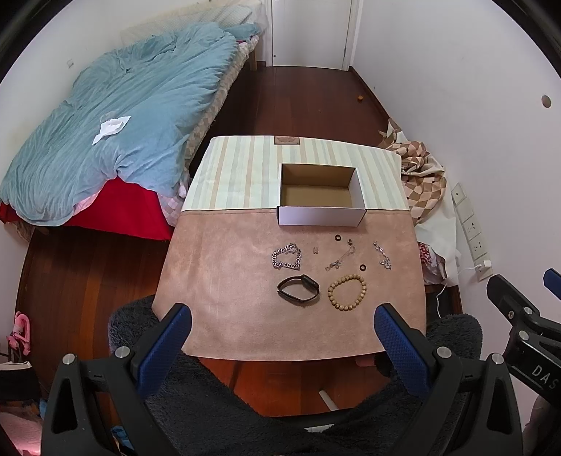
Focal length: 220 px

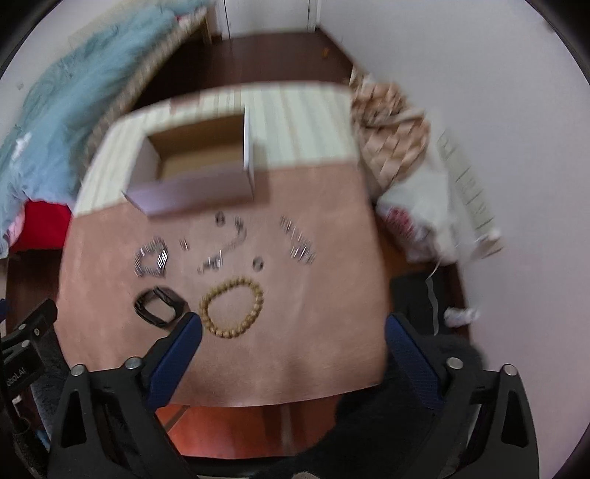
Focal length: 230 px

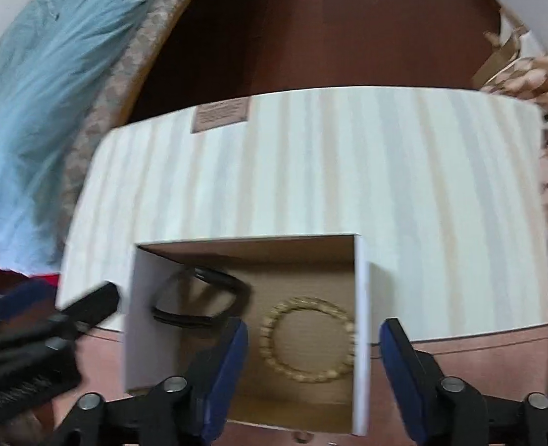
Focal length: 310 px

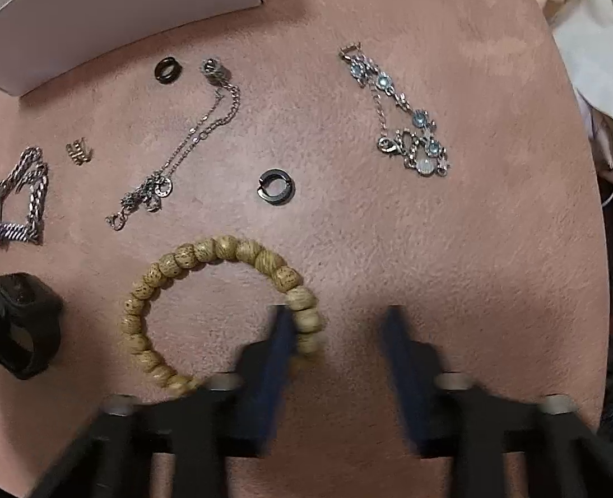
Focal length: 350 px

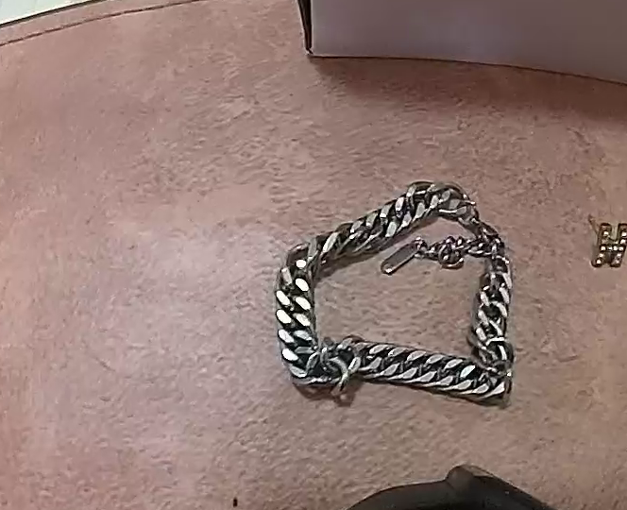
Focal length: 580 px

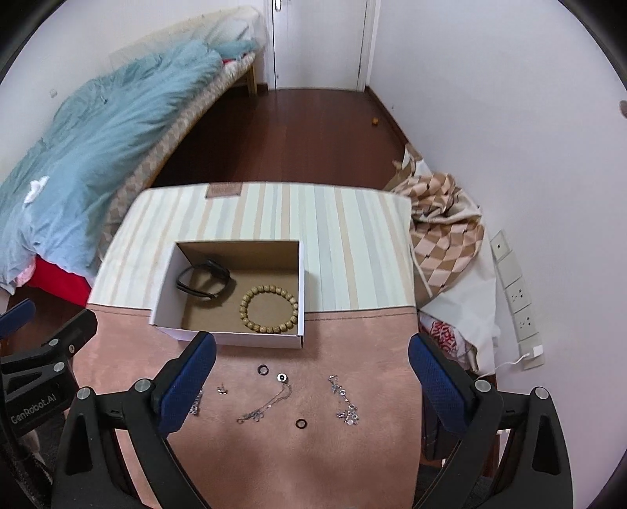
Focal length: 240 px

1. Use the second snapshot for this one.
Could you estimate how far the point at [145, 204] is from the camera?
Depth: 27.1 cm.
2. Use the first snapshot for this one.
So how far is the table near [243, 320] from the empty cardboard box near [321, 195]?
Roughly 32.8 cm in a straight line.
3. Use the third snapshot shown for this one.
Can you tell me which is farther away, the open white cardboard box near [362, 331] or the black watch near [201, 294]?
Probably the black watch.
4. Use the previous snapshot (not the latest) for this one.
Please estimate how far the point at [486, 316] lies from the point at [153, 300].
The distance is about 8.1 cm.
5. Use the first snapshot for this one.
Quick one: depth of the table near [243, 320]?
Maybe 38.0 cm.
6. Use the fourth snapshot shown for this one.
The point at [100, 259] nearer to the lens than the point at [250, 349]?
No
